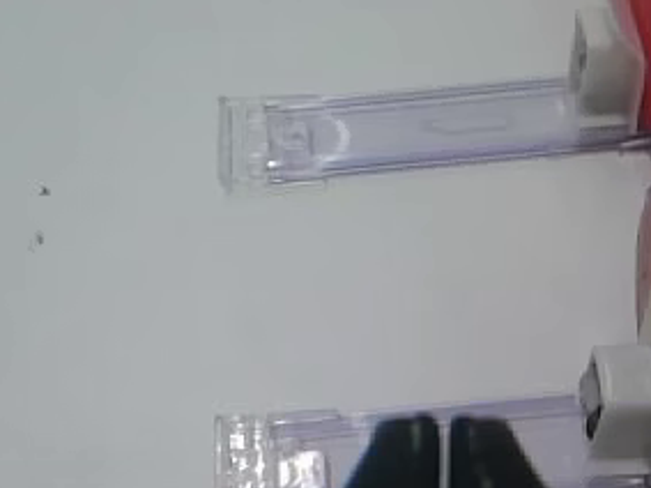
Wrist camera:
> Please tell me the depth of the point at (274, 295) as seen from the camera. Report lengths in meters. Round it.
0.37 m.
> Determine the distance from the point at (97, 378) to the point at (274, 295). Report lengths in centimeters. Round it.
6 cm.
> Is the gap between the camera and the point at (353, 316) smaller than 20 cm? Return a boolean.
False
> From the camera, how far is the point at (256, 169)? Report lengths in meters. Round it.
0.40 m.
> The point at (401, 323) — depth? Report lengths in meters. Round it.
0.36 m.
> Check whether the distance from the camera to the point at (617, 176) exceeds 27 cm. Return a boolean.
True
